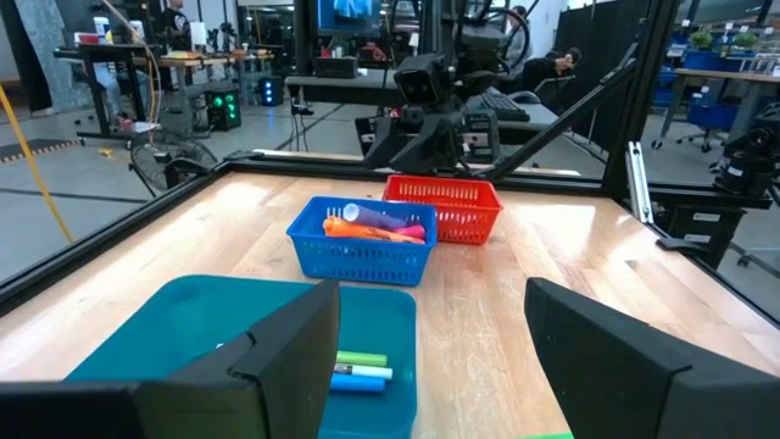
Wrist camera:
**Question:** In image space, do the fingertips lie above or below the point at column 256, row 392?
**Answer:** The fingertips appear above the point at column 256, row 392 in the picture.

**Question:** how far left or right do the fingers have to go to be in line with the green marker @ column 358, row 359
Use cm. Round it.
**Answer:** Maybe 4 cm to the left.

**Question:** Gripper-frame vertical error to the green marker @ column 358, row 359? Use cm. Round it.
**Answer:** Shift 14 cm down.

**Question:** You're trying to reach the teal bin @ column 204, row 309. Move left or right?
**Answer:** I'm going with left.

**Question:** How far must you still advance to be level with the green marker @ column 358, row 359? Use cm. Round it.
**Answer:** 14 cm along the approach axis.

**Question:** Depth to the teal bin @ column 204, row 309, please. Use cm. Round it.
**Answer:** That's 30 cm.

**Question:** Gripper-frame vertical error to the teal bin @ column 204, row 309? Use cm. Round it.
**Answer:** Go 11 cm down.

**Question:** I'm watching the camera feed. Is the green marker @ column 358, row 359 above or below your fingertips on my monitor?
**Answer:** In the photo, the green marker @ column 358, row 359 is below the fingertips.

